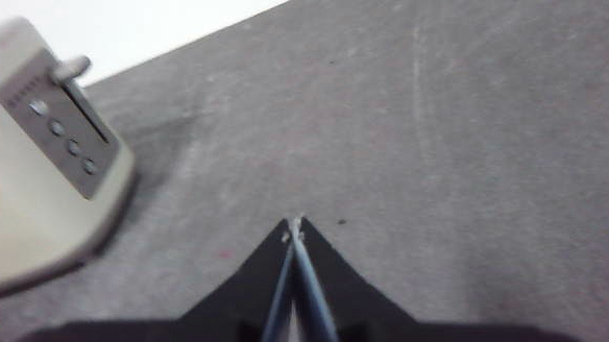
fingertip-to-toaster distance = 30 centimeters.
